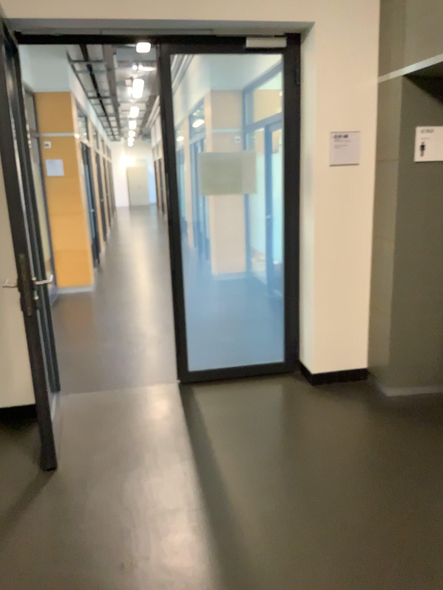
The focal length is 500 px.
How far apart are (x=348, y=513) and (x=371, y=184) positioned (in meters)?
2.12

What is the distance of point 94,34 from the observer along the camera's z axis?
10.1ft

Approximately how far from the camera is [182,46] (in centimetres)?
327

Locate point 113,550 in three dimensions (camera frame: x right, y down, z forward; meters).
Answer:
(-0.46, 1.13, 2.14)

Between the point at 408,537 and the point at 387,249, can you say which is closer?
the point at 408,537

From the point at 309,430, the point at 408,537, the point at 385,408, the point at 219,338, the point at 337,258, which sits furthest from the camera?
the point at 219,338

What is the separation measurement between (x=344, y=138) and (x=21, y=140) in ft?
6.65

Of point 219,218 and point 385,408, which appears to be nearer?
point 385,408

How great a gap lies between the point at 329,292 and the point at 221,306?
798 millimetres

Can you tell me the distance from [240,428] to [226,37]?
2503 mm

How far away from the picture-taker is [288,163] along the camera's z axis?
354cm

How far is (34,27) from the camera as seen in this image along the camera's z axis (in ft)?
9.40

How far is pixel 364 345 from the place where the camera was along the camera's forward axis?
12.1 ft

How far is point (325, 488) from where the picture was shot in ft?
8.19

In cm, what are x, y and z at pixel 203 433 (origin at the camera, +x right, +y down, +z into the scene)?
(-11, 89, 306)

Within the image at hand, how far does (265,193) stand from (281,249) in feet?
1.40

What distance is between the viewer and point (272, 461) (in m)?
2.74

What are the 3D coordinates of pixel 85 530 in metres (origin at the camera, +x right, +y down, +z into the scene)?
(-0.62, 1.10, 2.27)

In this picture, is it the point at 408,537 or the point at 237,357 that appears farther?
the point at 237,357

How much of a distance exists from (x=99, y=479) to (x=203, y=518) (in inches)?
25.5

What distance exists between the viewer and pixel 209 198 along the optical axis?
3547 millimetres

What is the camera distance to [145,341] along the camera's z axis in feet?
15.5

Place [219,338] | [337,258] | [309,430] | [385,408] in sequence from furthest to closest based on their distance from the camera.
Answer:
[219,338] > [337,258] > [385,408] > [309,430]
